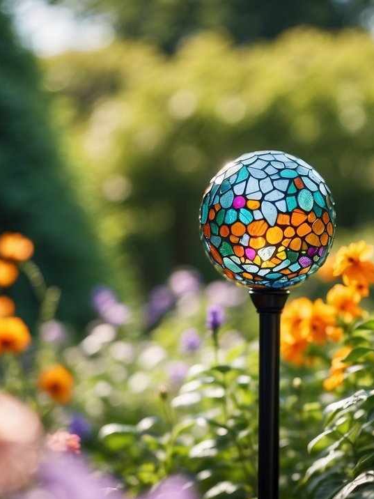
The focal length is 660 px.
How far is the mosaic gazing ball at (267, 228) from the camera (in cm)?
136.2
